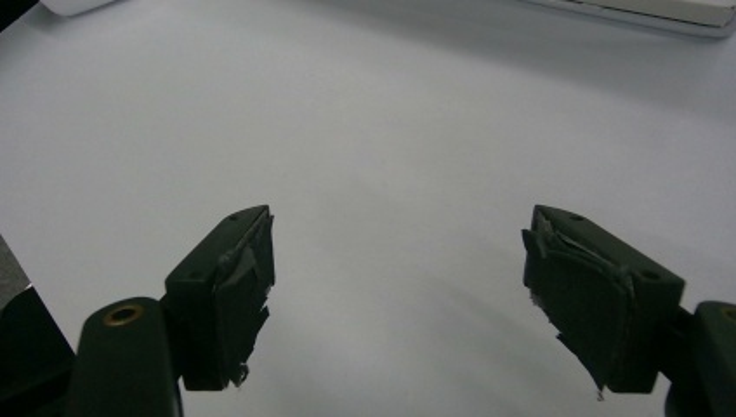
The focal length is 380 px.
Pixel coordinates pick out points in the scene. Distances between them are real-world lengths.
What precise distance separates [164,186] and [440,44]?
0.611 feet

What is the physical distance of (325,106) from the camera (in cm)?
22.2

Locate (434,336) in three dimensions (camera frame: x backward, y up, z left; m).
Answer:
(-0.150, -0.051, -0.027)

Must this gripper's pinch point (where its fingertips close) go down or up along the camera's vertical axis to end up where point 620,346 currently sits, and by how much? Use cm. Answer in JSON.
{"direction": "down", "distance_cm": 1.8}

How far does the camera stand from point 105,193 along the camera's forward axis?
24.1cm

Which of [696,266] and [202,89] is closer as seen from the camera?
[696,266]

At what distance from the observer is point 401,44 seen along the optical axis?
0.23 metres

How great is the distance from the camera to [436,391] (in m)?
0.14

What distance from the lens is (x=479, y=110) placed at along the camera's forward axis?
19.2 centimetres

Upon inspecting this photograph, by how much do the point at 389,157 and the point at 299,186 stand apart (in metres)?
0.05

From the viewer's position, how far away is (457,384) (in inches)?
5.51

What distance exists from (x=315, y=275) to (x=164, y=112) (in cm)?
17.5

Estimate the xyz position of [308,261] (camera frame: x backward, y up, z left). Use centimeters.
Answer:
(-18.0, -2.5, 2.8)

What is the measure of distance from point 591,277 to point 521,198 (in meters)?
0.10

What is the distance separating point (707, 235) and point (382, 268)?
0.12m

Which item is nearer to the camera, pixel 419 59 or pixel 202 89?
pixel 419 59

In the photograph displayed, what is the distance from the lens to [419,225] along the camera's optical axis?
173mm

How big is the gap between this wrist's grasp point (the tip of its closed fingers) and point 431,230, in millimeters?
61

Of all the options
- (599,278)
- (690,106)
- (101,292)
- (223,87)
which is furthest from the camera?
(223,87)

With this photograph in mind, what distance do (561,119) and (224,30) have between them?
0.808 feet

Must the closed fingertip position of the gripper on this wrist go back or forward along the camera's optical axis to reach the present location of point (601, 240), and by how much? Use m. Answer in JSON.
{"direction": "back", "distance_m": 0.035}

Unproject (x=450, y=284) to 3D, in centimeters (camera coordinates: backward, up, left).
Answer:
(-15.7, -3.2, -3.5)

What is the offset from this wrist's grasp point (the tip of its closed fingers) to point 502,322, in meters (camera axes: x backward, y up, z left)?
(-0.033, -0.038, -0.043)

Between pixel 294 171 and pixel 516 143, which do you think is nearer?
pixel 516 143

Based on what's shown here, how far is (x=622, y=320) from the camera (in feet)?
0.22

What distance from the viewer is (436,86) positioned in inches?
8.13

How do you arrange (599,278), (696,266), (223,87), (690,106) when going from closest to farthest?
(599,278)
(696,266)
(690,106)
(223,87)
